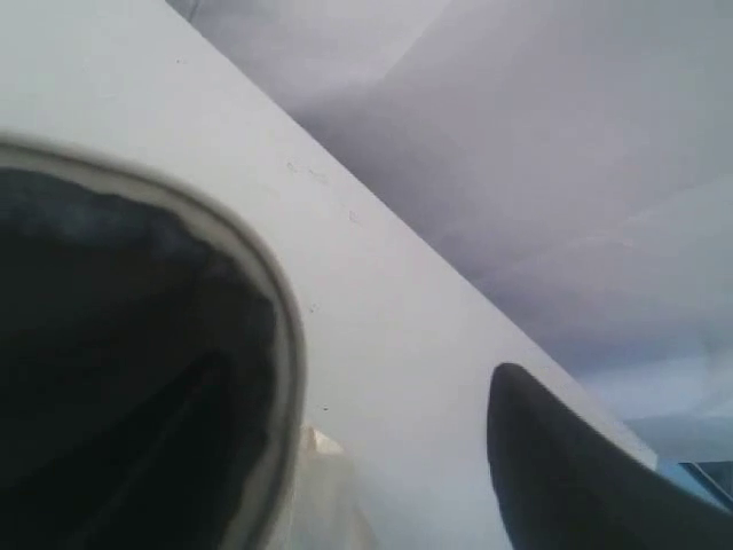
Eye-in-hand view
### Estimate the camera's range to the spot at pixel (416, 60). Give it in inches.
18.5

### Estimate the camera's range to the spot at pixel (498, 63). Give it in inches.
17.2

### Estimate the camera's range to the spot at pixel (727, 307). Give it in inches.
19.9

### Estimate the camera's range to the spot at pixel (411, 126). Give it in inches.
20.5

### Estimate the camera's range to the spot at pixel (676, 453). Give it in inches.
27.1

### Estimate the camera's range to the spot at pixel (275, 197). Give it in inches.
17.8

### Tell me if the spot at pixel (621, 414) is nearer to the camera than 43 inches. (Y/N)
Y

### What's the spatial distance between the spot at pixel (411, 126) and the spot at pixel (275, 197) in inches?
6.0

